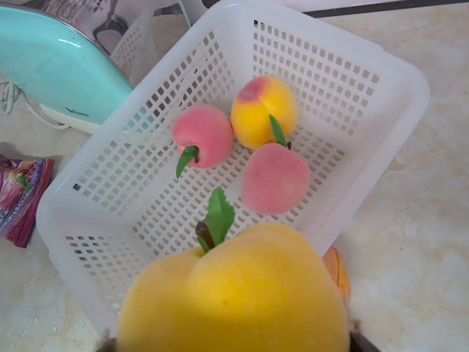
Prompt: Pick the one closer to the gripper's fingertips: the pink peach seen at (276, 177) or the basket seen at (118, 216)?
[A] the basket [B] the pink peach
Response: B

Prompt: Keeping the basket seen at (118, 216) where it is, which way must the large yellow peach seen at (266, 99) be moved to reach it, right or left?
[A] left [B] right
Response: A

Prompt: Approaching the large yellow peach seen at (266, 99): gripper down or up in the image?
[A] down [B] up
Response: B

